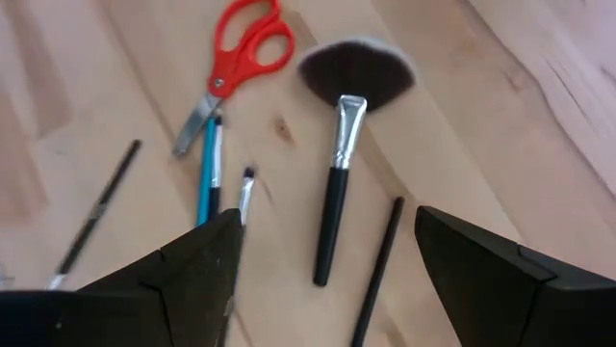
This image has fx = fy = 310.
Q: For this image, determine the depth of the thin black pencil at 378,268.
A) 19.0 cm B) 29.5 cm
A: A) 19.0 cm
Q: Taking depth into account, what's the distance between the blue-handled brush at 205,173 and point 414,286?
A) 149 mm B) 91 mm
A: A) 149 mm
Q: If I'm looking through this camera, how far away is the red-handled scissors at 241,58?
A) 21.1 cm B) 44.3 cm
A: A) 21.1 cm
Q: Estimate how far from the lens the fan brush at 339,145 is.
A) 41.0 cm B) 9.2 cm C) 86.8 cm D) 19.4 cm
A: D) 19.4 cm
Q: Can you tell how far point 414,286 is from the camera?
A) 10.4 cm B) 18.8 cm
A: B) 18.8 cm
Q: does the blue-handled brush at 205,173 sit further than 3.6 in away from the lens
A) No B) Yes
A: B) Yes
